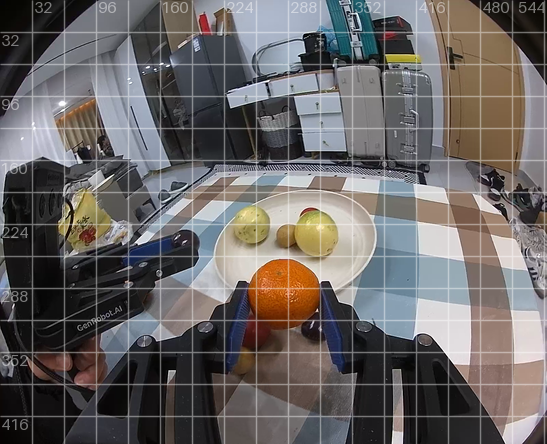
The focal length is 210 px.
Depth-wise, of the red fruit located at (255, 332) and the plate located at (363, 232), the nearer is the red fruit.
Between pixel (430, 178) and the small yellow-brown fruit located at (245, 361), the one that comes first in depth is the small yellow-brown fruit located at (245, 361).
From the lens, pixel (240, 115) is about 2.1 meters away.
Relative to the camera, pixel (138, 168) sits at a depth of 3.2 meters.
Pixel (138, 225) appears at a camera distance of 1.3 meters.
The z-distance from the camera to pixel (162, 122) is 2.6 meters.
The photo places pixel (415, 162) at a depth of 1.4 meters.
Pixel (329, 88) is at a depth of 1.4 meters.
